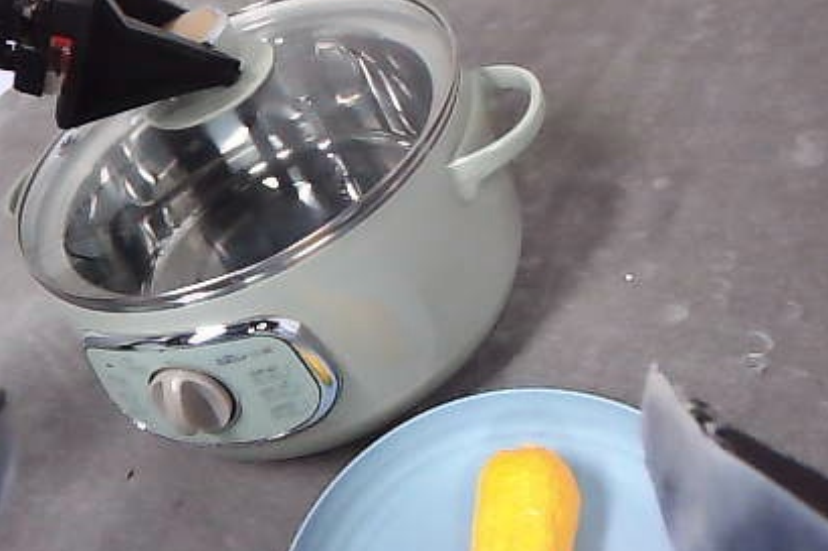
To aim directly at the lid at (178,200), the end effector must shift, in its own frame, down.
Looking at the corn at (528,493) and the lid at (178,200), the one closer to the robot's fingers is the corn.
